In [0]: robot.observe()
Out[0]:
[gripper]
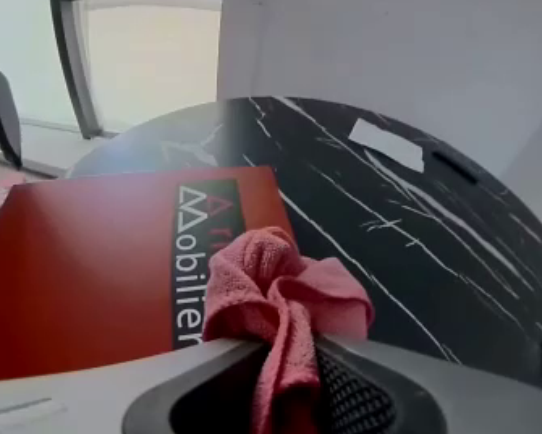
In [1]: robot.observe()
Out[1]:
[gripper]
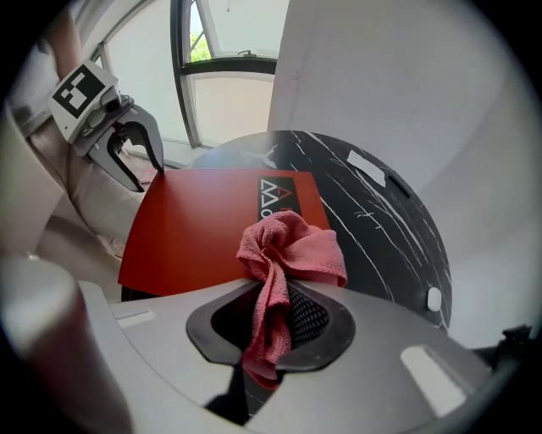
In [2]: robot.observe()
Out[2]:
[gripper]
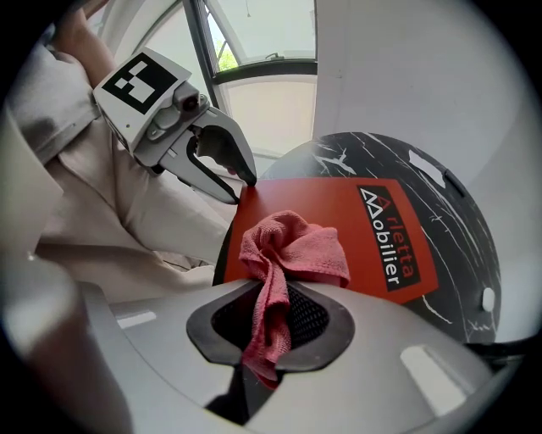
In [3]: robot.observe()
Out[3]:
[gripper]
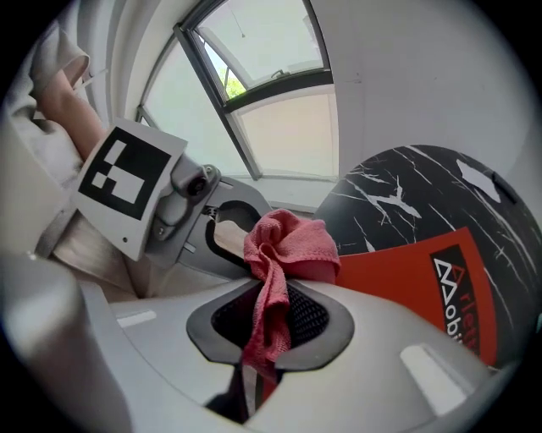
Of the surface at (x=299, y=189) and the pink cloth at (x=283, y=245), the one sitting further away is the surface at (x=299, y=189).
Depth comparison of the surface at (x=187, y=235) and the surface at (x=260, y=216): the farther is the surface at (x=260, y=216).
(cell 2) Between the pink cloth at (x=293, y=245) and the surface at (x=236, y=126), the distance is 16 centimetres.
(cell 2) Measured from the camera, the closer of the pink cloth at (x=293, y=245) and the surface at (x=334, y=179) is the pink cloth at (x=293, y=245).
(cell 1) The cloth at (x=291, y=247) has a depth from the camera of 11 centimetres.
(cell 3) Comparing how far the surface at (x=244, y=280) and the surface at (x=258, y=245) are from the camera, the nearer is the surface at (x=244, y=280).
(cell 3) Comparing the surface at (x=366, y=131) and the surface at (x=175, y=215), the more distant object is the surface at (x=366, y=131).
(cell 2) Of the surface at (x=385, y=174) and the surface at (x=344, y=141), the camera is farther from the surface at (x=344, y=141).
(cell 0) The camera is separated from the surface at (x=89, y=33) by 85 centimetres.
